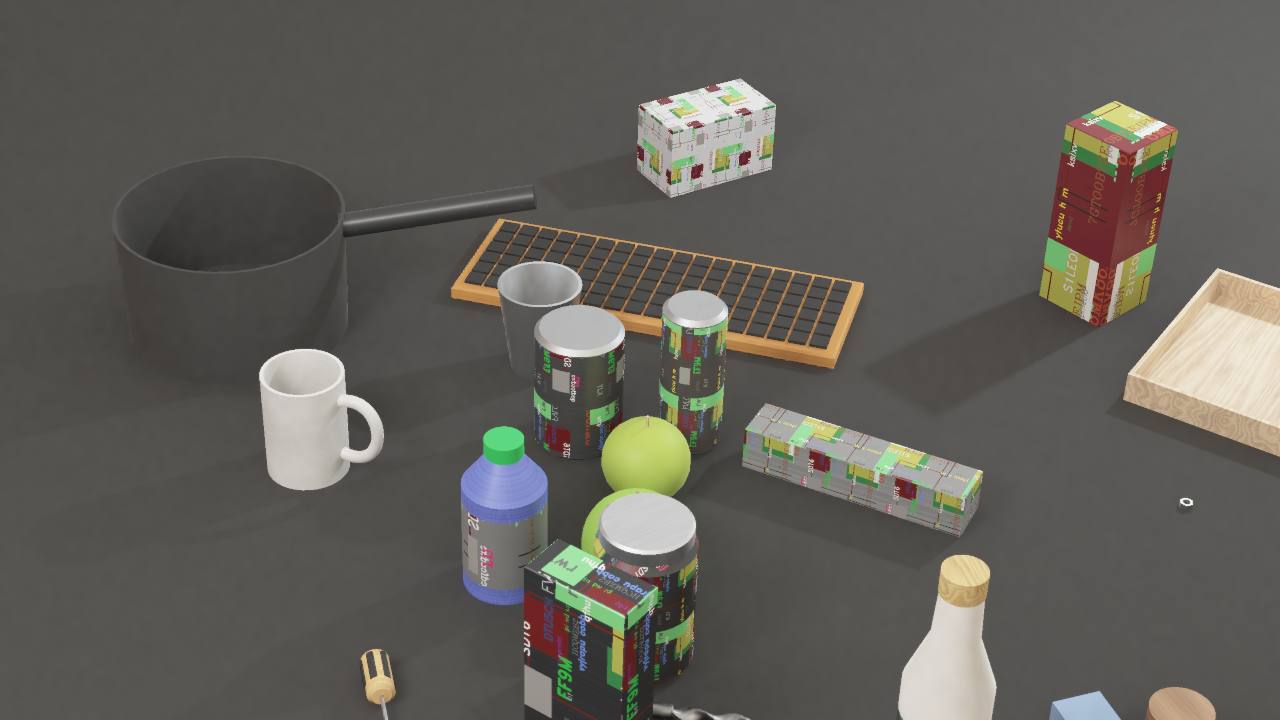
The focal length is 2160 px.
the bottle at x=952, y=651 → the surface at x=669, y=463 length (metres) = 0.41
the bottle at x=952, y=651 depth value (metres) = 1.34
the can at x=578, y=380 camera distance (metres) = 1.73
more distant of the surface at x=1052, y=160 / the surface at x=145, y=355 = surface at x=1052, y=160
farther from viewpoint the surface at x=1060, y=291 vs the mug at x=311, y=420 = surface at x=1060, y=291
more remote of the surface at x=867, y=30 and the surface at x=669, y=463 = surface at x=867, y=30
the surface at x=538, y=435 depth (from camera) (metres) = 1.79
